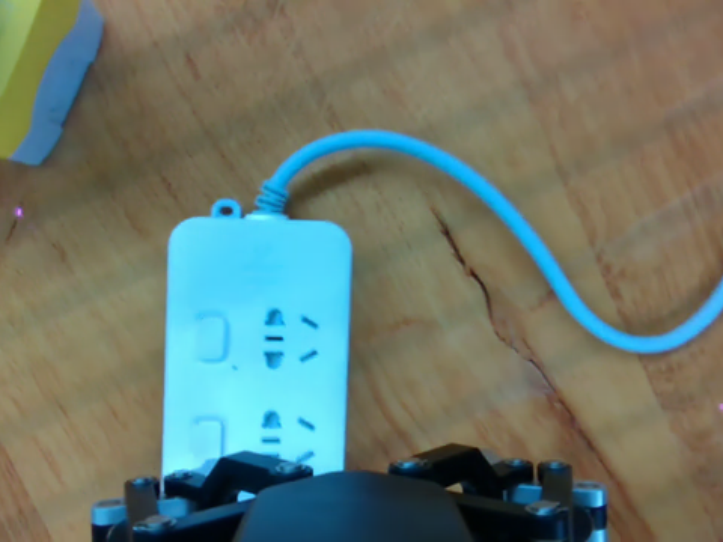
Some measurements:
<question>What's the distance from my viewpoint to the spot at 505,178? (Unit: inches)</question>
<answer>12.3 inches.</answer>
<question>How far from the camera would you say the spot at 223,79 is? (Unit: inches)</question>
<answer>11.8 inches.</answer>
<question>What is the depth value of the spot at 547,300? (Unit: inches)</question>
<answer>12.5 inches.</answer>
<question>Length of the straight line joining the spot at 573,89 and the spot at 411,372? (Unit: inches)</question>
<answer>5.9 inches.</answer>
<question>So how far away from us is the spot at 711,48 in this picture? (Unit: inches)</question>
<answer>12.5 inches.</answer>
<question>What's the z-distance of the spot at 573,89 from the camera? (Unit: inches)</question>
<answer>12.4 inches.</answer>
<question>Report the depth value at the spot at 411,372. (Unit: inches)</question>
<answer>12.3 inches.</answer>
